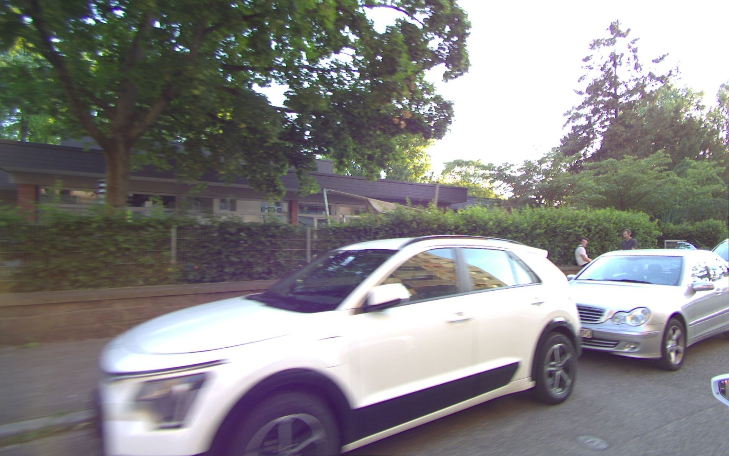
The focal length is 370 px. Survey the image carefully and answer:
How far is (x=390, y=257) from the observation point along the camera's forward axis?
2.81m

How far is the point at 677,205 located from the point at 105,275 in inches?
1223

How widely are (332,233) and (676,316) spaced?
5895mm

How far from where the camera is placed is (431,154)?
191 ft

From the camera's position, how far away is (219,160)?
7.63 m

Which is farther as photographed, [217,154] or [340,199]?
[340,199]

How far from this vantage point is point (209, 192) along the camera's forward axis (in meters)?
13.6

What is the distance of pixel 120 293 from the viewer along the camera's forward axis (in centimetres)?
560

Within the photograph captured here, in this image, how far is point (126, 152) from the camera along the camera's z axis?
7.21 metres

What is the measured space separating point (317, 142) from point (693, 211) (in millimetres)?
26202

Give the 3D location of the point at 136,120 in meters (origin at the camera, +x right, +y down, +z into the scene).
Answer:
(-4.20, -1.93, 6.81)

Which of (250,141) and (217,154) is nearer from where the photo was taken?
(217,154)

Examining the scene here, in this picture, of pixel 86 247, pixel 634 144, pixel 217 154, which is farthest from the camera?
pixel 634 144

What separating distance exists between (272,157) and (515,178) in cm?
1214

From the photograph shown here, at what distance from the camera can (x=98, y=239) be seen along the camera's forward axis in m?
6.06

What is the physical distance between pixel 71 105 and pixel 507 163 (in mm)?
16349

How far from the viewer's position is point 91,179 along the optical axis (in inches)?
463

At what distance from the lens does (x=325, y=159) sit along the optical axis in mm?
21904

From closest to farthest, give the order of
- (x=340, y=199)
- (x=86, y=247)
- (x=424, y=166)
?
(x=86, y=247)
(x=340, y=199)
(x=424, y=166)

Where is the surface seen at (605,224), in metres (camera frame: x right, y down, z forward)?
(8.59, -0.22, 13.47)

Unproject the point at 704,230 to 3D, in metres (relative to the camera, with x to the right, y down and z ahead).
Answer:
(17.14, -0.02, 19.02)

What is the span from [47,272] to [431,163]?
57275mm

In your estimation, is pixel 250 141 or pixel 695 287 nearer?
pixel 695 287
